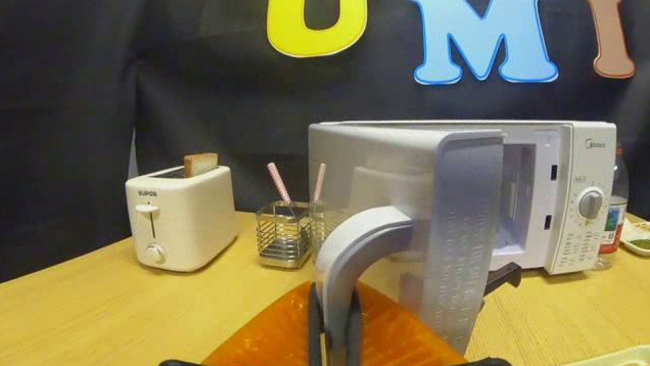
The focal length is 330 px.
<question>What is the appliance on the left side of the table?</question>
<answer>A white toaster</answer>
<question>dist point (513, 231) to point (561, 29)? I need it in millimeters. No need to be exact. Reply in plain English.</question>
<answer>Estimated: 559 mm.</answer>
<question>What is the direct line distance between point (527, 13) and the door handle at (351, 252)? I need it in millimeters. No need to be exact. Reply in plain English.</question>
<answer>Just about 791 mm.</answer>
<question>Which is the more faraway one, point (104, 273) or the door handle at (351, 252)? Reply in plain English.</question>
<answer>Point (104, 273) is the farther one.</answer>
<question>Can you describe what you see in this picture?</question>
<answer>An open white microwave stands on a light wooden table with my gripper at its door handle, beside a toaster holding bread and a small metal basket, in front of a black backdrop with colourful letters.</answer>
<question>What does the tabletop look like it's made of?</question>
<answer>Light-coloured wood</answer>
